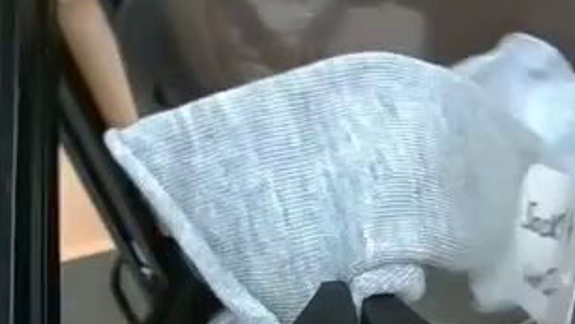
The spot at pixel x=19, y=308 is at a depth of 17.0 centimeters.
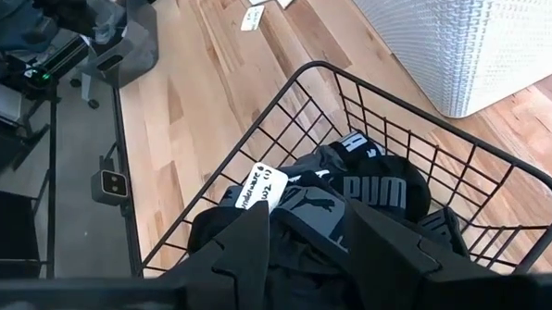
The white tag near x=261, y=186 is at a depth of 27.7 centimeters.
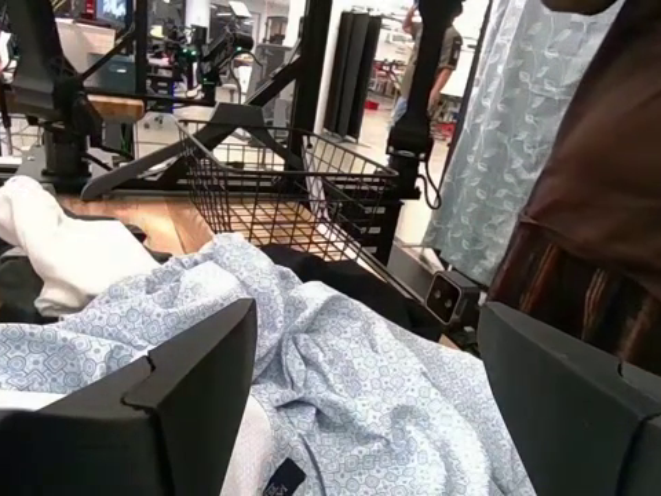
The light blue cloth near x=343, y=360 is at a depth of 30.7 centimeters.
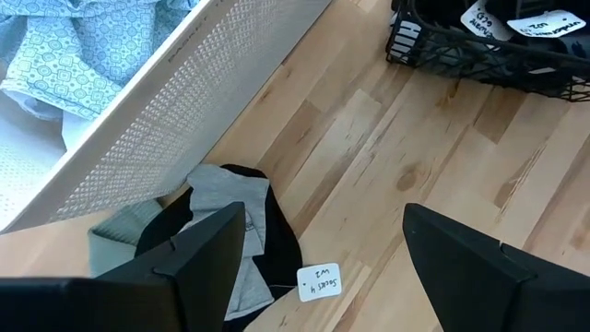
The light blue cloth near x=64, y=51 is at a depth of 21.4 centimeters.
